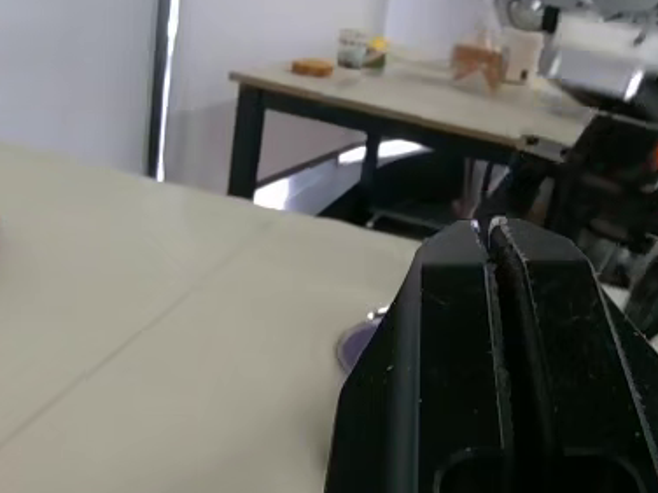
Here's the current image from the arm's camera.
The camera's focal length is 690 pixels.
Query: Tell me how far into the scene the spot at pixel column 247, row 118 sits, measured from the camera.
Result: 52.1 in
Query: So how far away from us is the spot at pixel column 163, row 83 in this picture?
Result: 49.6 in
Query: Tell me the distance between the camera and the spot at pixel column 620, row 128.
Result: 11.5 in
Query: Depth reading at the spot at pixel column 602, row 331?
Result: 2.6 in
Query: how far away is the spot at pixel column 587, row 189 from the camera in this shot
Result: 11.7 in
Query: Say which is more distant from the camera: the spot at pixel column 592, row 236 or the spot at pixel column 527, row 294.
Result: the spot at pixel column 592, row 236
